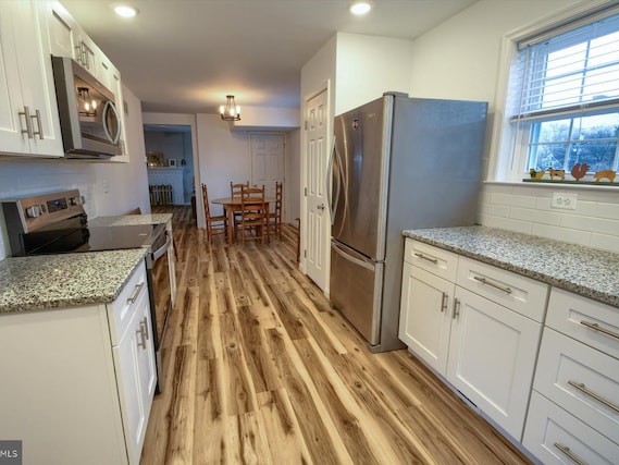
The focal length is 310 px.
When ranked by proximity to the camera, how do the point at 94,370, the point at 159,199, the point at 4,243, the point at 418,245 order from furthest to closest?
the point at 159,199
the point at 418,245
the point at 4,243
the point at 94,370

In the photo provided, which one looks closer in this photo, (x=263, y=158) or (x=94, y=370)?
(x=94, y=370)

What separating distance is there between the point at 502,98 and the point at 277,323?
2.21 meters

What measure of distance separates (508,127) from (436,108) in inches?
19.5

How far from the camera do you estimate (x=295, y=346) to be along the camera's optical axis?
2.19 metres

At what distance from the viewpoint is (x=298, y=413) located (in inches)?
63.0

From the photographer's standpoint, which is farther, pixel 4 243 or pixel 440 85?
pixel 440 85

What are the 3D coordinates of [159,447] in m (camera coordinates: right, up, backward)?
(-0.69, -0.99, -1.37)

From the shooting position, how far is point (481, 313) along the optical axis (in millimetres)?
1496

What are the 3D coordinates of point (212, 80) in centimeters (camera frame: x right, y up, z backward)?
(-122, 190, -376)

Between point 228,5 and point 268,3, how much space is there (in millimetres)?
266

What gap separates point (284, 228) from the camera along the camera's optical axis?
251 inches

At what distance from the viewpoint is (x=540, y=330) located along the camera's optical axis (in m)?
1.23

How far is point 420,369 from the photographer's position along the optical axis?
77.7 inches

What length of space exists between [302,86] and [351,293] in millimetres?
2363

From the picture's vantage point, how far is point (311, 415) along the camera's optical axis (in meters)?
1.59

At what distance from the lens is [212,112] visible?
591cm

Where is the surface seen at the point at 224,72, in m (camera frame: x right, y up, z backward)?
(-0.99, 1.85, -3.48)

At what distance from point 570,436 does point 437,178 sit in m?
1.37

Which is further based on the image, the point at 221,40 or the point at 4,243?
the point at 221,40

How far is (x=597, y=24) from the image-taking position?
1.58 meters

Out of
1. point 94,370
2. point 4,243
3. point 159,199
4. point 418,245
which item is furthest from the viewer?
point 159,199

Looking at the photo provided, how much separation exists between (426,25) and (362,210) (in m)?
1.57
